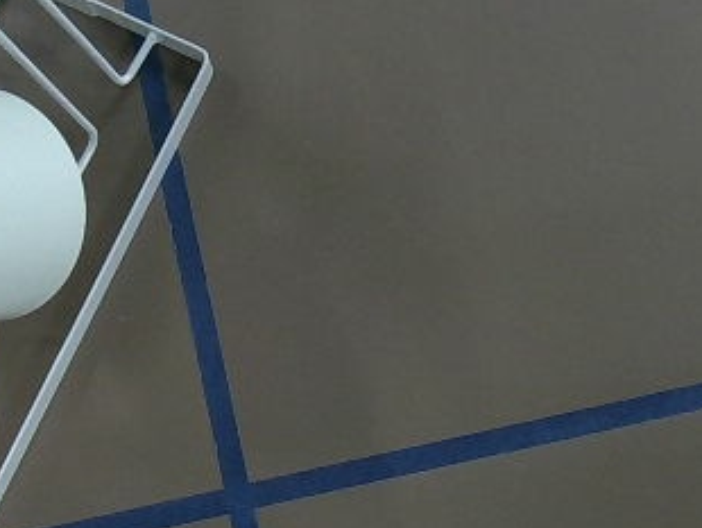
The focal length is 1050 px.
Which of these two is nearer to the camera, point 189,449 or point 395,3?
point 189,449

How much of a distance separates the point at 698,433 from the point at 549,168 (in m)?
0.117

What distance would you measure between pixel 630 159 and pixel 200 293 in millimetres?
177

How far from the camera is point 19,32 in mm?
436

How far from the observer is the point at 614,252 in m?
0.416

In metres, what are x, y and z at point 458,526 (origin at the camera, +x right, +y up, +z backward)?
(0.041, -0.099, -0.395)

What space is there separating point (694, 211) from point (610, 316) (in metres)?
0.053

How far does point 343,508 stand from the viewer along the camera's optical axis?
1.303ft

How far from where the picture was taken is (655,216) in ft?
1.374

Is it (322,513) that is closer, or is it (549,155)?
(322,513)

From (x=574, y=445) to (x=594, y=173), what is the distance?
0.351 ft

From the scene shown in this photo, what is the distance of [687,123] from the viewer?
42.6 centimetres

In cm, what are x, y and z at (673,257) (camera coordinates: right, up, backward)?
(12.5, 0.2, -41.6)

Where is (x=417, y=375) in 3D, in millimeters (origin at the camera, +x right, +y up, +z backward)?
(26, -43, -407)

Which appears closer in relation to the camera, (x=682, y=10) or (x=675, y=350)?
(x=675, y=350)

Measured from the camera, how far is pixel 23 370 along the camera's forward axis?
40.8cm

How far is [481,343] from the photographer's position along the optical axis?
1.344 feet

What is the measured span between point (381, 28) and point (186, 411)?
0.173m

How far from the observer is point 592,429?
1.321 feet

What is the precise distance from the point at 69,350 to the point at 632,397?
0.218 m

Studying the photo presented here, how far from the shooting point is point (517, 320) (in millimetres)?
411
